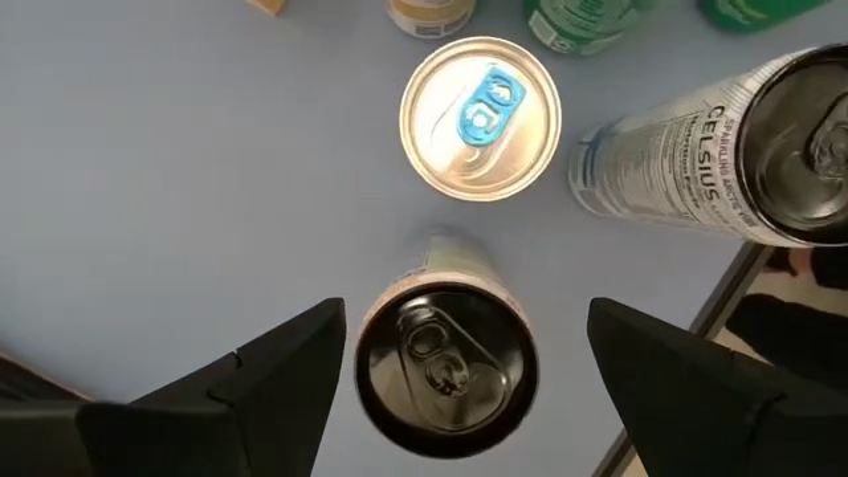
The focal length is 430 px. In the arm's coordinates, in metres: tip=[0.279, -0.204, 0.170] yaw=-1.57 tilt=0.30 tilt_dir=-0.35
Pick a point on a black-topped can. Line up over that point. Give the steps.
Black-topped can: at (447, 365)
Where the gripper would land: (455, 302)
Error right in the image: about -0.002 m
Error up in the image: about -0.019 m
Image right, in the arm's axes = (cos(yaw), sin(yaw)) = (cos(-1.57), sin(-1.57)) = (0.001, -1.000)
Image up, in the arm's axes = (-sin(yaw), cos(yaw)) = (1.000, 0.001)
Move = error right * image right + error up * image up = -0.002 * (0.001, -1.000) + (-0.019) * (1.000, 0.001) = (-0.019, 0.002) m
Target = tip + move = (0.279, -0.204) + (-0.019, 0.002) = (0.260, -0.202) m
Length of the move = sqrt((-0.019)^2 + 0.002^2) = 0.019 m
Lined up to begin with (within 0.02 m)? 0.019 < 0.02, so yes
